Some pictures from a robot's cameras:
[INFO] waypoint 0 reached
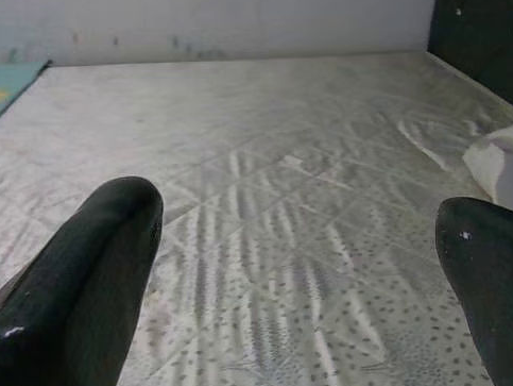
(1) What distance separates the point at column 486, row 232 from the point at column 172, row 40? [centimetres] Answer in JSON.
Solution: {"value_cm": 132.2}
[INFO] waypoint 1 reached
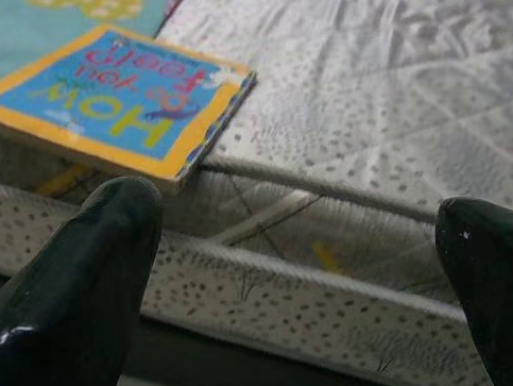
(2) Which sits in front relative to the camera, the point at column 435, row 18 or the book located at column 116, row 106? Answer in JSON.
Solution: {"value": "book located at column 116, row 106"}
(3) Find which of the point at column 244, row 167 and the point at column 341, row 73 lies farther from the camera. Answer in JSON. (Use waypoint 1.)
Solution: {"value": "point at column 341, row 73"}
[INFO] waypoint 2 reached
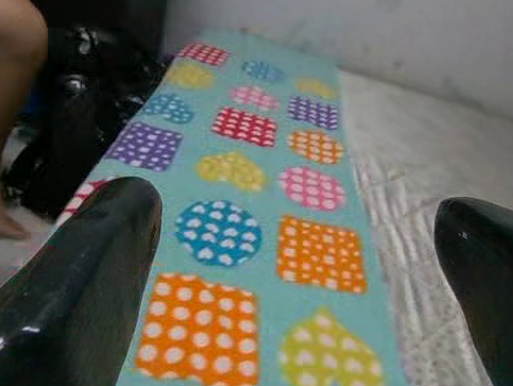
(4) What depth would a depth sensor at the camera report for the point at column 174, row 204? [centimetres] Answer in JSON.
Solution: {"value_cm": 62.0}
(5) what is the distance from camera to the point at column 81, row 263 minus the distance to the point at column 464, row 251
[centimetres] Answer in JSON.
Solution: {"value_cm": -2.1}
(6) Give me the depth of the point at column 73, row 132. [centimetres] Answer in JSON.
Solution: {"value_cm": 90.1}
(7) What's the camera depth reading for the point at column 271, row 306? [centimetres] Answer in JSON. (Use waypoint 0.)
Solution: {"value_cm": 52.6}
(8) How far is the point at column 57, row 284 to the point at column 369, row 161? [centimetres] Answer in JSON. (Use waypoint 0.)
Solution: {"value_cm": 77.9}
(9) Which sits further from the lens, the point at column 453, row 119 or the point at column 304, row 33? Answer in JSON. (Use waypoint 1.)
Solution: {"value": "point at column 304, row 33"}
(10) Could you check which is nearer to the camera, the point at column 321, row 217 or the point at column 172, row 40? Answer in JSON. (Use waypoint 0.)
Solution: {"value": "point at column 321, row 217"}
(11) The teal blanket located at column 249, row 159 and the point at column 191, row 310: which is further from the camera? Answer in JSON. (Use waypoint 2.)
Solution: {"value": "teal blanket located at column 249, row 159"}
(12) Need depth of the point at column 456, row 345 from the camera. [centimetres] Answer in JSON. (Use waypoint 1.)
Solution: {"value_cm": 33.9}
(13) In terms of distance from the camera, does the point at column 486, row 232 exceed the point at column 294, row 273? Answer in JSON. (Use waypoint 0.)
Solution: {"value": false}
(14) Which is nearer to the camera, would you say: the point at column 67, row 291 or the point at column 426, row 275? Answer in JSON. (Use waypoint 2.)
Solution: {"value": "point at column 67, row 291"}
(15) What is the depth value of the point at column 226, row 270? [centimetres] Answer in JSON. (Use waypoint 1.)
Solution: {"value_cm": 33.8}
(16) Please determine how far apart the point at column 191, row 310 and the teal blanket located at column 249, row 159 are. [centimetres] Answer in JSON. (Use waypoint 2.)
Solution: {"value_cm": 34.1}
